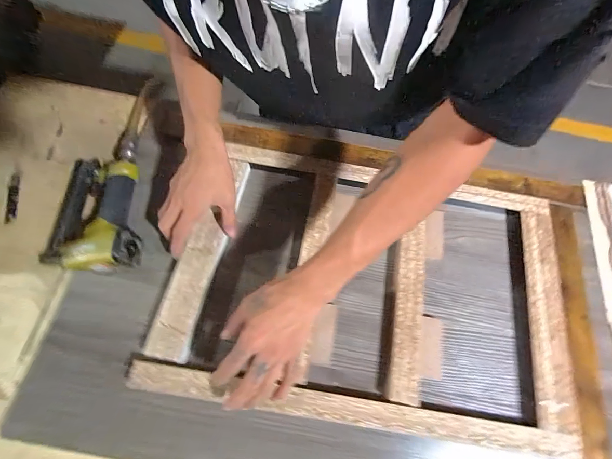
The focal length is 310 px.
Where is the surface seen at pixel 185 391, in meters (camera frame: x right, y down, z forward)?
(-0.152, 0.205, 0.386)

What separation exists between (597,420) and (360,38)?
21.52 inches

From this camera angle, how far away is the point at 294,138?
556 millimetres

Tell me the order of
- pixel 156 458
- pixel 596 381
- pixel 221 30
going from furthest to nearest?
pixel 596 381 > pixel 156 458 > pixel 221 30

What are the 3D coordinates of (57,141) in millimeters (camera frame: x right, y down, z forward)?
(-460, -163, 578)

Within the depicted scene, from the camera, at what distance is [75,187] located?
0.513 meters

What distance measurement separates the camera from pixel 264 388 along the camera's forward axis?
0.342 meters

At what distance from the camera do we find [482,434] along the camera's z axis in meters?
0.382

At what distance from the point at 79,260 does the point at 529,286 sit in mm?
651

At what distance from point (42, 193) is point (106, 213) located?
234 millimetres

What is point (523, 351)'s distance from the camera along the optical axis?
0.437 metres

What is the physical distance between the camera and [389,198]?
319 millimetres

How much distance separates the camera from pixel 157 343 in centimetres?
40.4

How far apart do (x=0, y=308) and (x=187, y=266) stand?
0.918 ft

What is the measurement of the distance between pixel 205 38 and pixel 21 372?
479 mm

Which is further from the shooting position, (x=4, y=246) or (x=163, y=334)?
(x=4, y=246)

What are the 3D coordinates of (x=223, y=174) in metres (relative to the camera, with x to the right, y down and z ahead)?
(-0.112, -0.075, 0.423)

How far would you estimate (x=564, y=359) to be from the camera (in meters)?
0.424

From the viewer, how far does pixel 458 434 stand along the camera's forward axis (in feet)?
1.259

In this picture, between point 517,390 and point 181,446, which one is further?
point 517,390

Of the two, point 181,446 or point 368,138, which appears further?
point 368,138

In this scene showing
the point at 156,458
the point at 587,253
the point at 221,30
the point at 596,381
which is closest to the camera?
the point at 221,30

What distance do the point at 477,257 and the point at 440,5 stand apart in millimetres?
398
